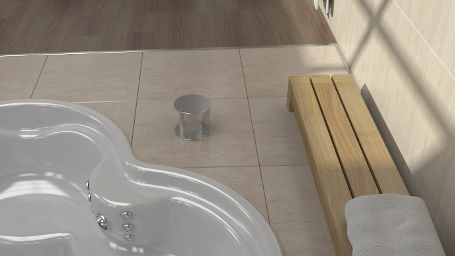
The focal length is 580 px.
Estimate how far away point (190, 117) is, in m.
2.325
